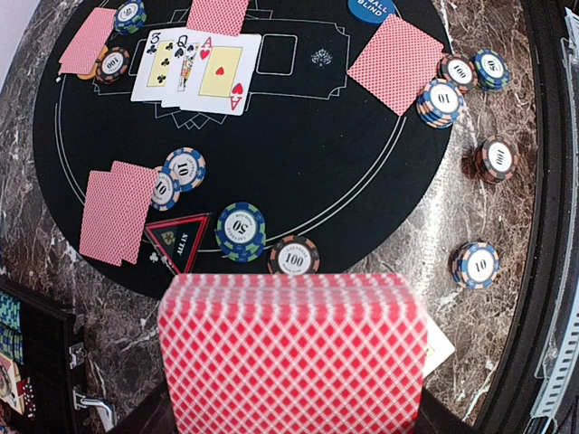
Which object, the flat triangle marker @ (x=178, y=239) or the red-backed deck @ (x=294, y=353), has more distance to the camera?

the flat triangle marker

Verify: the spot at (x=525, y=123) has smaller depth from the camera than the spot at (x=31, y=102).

yes

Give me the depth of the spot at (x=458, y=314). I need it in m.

0.242 m

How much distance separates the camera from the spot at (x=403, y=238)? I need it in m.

0.250 m

